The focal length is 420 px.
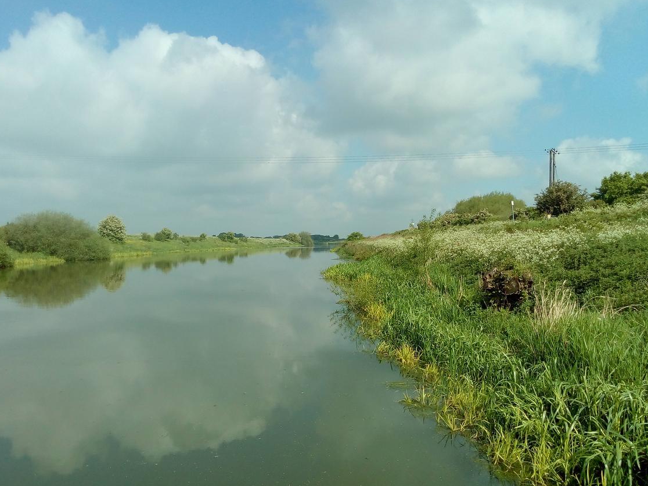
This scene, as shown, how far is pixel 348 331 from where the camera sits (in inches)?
386

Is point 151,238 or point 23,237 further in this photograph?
point 151,238

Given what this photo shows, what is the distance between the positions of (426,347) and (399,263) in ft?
33.5

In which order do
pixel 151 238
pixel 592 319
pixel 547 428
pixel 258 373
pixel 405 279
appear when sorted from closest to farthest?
pixel 547 428, pixel 592 319, pixel 258 373, pixel 405 279, pixel 151 238

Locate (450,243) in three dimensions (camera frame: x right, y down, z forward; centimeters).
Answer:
(522, 1, 1725)

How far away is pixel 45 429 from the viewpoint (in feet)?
15.7

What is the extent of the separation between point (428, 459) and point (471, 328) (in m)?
3.72

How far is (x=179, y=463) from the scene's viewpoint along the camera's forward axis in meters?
4.07

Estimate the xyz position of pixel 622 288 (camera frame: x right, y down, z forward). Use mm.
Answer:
(5338, 822, 7553)

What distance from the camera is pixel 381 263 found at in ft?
61.9

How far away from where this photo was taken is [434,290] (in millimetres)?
10910

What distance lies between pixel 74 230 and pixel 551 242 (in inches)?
1581

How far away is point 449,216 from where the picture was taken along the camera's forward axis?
37.2 meters

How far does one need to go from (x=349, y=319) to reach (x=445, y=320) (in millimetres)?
3347

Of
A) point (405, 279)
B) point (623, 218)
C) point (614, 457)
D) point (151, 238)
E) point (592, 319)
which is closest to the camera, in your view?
point (614, 457)

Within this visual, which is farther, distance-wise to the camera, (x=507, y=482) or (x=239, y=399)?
(x=239, y=399)

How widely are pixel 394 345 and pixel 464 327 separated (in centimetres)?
137

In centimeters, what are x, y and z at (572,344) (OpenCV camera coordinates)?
(299, 123, 509)

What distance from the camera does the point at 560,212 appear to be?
2482 centimetres

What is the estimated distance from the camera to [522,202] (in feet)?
154

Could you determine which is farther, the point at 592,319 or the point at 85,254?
the point at 85,254

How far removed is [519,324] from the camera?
21.9 ft

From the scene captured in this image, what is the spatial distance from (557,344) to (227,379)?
15.5ft
